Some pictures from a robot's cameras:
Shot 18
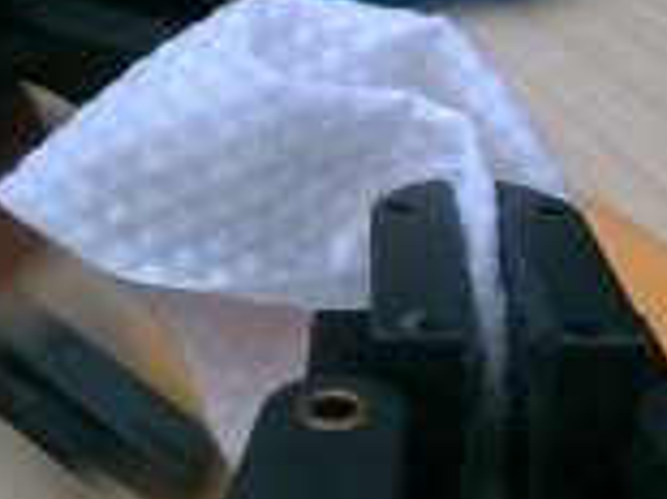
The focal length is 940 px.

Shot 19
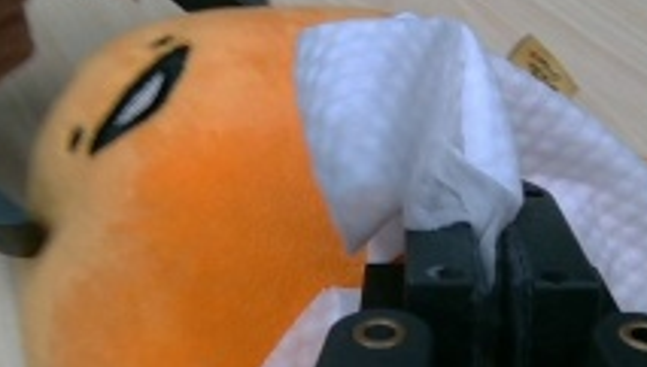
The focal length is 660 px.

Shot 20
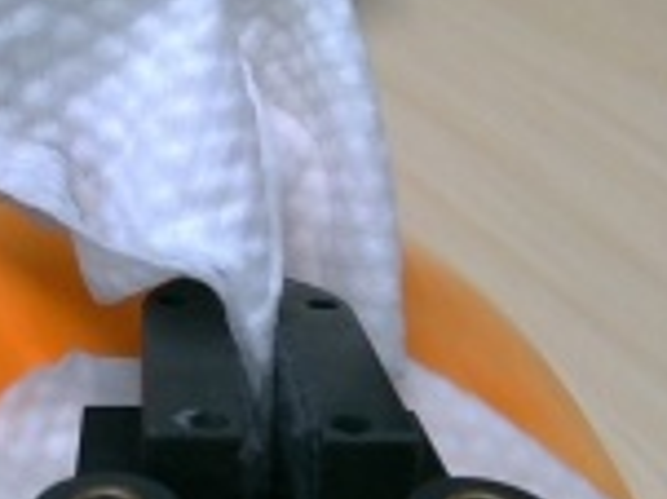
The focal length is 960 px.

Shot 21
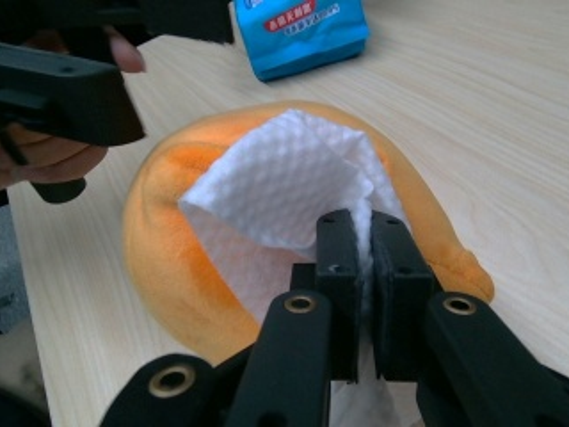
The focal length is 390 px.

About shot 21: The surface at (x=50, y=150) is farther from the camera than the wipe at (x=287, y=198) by 0.090 metres.
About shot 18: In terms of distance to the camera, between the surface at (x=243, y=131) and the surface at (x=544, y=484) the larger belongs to the surface at (x=243, y=131).
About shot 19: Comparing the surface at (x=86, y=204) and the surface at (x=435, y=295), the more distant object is the surface at (x=86, y=204).
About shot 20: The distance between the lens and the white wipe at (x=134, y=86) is 0.095 metres.
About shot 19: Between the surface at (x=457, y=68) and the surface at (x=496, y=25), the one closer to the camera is the surface at (x=457, y=68).
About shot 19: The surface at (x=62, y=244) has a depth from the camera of 0.144 metres.
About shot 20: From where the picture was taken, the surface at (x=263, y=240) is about 0.094 metres away.
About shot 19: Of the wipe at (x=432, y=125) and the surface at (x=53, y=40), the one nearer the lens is the wipe at (x=432, y=125).
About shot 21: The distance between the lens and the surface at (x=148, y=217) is 0.122 metres.
